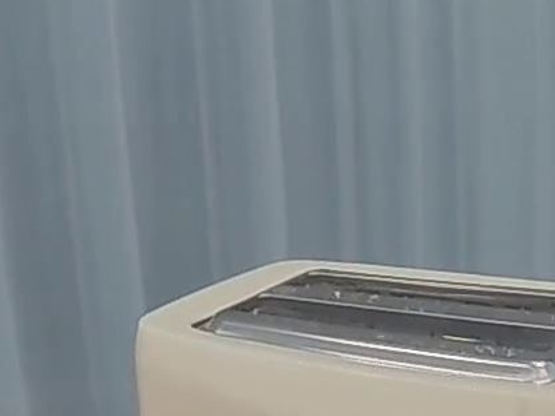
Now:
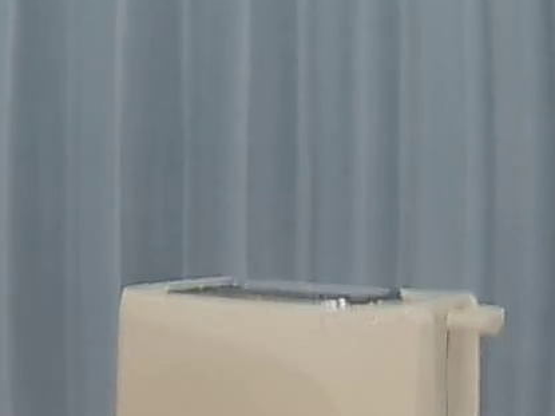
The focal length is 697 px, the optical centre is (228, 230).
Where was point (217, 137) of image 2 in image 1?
[236, 27]
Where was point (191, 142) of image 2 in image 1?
[205, 36]
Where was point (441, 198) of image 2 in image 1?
[509, 85]
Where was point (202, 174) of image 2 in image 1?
[221, 75]
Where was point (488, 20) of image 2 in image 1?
out of view
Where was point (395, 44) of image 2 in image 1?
out of view
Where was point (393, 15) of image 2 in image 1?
out of view
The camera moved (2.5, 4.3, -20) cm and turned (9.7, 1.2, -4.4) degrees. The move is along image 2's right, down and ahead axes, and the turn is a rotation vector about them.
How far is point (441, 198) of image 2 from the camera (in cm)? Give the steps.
In image 1: (509, 85)
Lens distortion: too large to triangulate
Depth ≈ 119.3 cm
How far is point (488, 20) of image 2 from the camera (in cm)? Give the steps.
In image 1: out of view, so can't triangulate
Depth ≈ 120.8 cm
